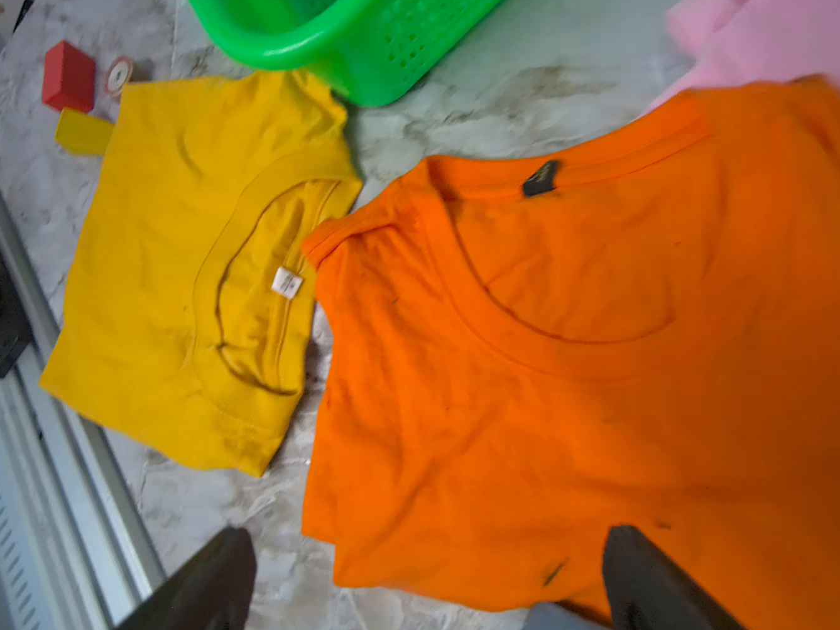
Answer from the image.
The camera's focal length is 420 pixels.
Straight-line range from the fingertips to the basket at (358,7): 19.8 centimetres.
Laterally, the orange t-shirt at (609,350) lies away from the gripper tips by 8.2 centimetres right.
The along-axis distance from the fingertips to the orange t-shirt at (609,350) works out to 10.7 centimetres.
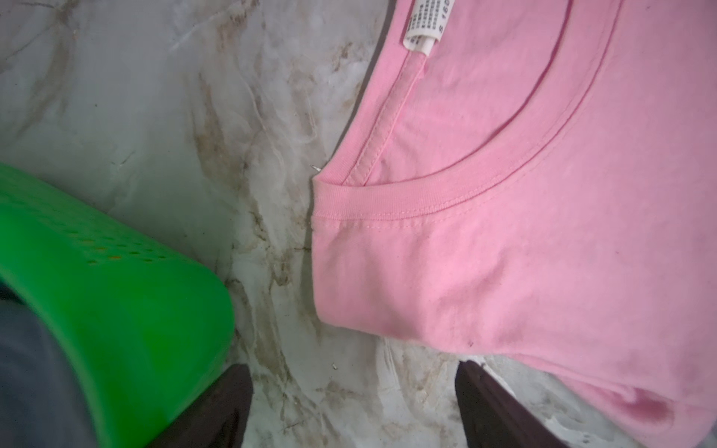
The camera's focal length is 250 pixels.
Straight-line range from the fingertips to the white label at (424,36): 14.4 centimetres.
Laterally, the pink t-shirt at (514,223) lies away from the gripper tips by 7.6 centimetres right.
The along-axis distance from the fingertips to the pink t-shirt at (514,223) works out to 4.6 centimetres.
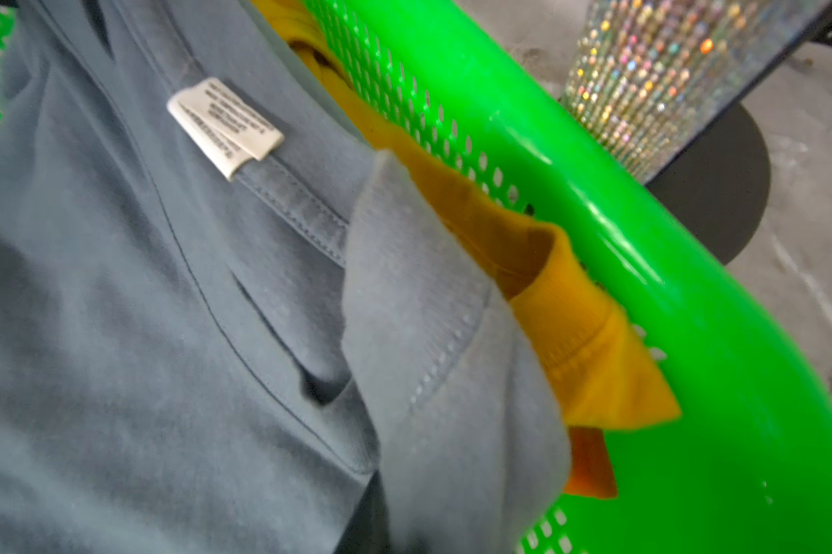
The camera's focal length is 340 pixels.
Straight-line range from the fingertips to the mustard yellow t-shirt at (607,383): 5.5 centimetres.
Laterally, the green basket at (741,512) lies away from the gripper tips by 7.6 centimetres right.
